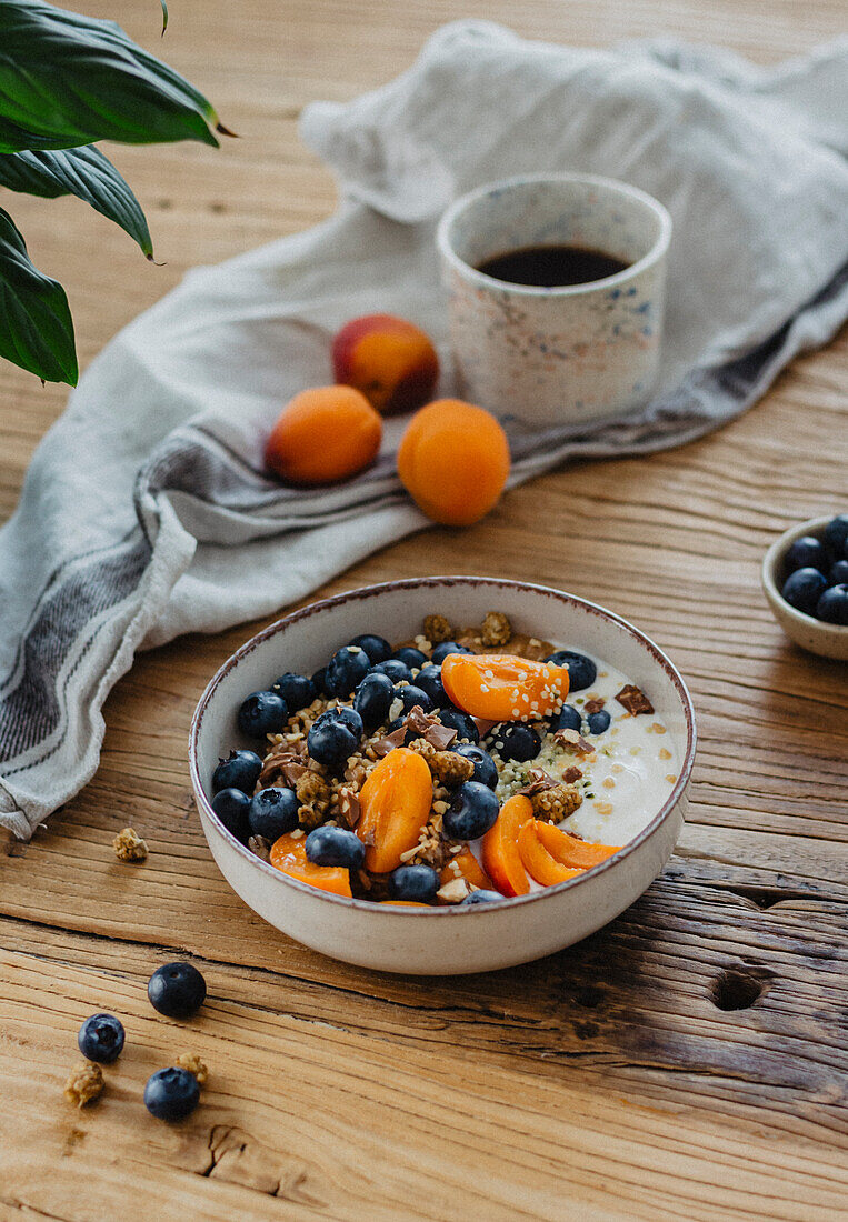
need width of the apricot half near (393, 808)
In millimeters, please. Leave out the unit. 21
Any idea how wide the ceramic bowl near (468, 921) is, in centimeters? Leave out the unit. 14.7
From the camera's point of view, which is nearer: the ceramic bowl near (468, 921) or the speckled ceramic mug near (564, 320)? ceramic bowl
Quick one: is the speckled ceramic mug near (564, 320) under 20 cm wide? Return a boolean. True
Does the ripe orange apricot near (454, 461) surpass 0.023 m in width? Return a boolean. True
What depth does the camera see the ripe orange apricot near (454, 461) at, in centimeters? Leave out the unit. 70.5
